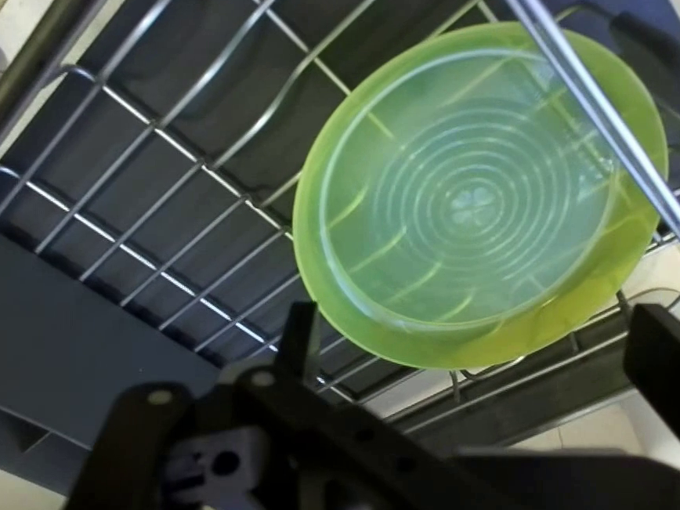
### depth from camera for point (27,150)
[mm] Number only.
326

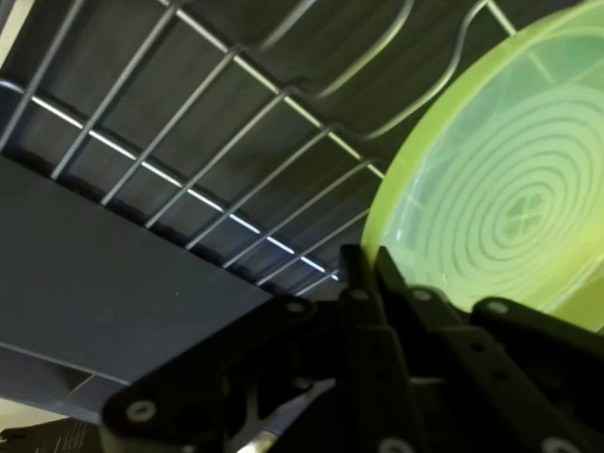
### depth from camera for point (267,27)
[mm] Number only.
205

